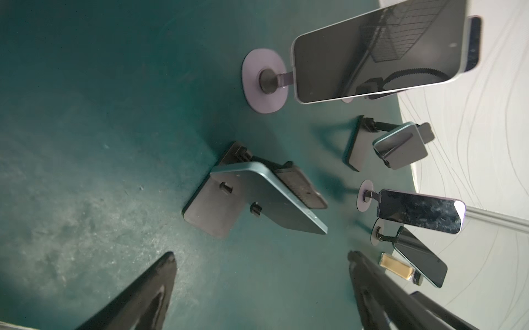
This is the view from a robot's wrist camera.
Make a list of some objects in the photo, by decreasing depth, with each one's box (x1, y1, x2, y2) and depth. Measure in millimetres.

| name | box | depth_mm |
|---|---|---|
| yellow rectangular object | [379, 253, 415, 280] | 615 |
| smartphone | [393, 226, 447, 288] | 508 |
| black phone stand | [346, 116, 435, 172] | 440 |
| smartphone | [377, 189, 466, 234] | 384 |
| smartphone | [373, 122, 428, 169] | 362 |
| smartphone | [291, 0, 469, 103] | 169 |
| smartphone | [210, 161, 328, 235] | 168 |

